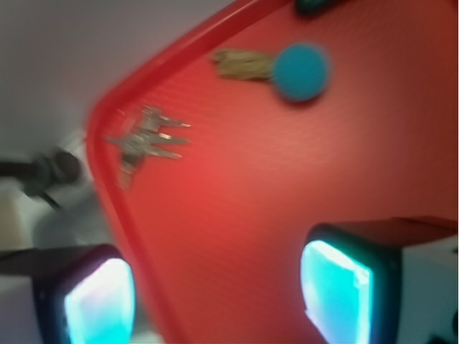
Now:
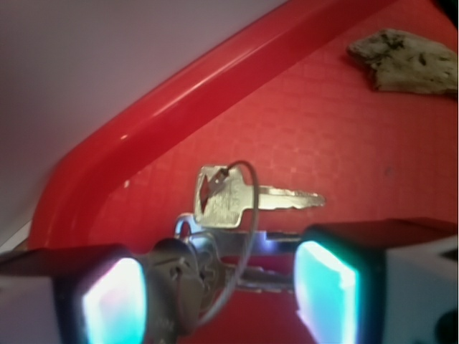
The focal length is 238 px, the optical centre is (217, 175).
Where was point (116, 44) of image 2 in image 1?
[111, 63]
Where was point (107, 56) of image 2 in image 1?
[109, 67]
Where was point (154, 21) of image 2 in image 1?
[123, 54]
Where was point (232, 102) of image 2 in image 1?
[163, 81]
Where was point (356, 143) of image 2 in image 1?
[208, 102]
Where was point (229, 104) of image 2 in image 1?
[162, 82]
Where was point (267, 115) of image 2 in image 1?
[176, 88]
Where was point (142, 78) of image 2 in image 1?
[124, 72]
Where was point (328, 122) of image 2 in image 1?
[199, 92]
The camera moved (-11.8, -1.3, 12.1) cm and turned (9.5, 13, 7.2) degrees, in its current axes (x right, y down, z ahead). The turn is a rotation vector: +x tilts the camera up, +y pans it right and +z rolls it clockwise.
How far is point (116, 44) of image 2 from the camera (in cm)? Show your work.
Same point in image 1: (111, 63)
Lens distortion: too large to triangulate
Depth ≈ 6.6 cm
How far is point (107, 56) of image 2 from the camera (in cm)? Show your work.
Same point in image 1: (109, 67)
Lens distortion: too large to triangulate
Depth ≈ 6.8 cm
